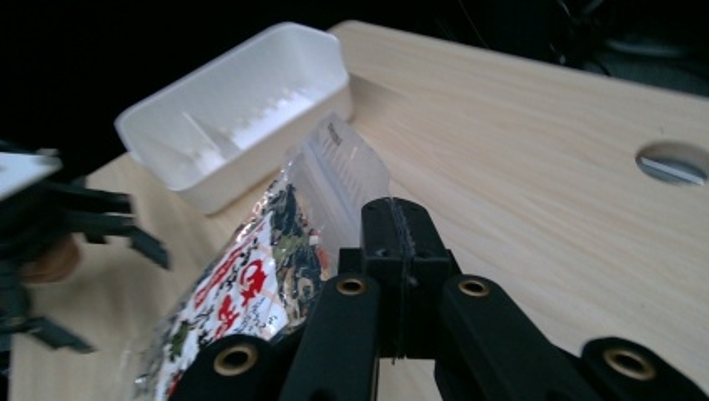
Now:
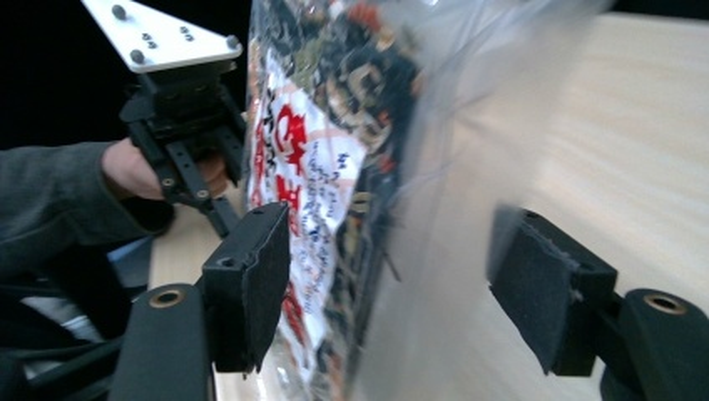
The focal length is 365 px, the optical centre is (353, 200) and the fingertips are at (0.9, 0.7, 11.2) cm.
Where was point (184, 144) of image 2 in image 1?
[12, 261]
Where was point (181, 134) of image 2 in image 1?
[8, 250]
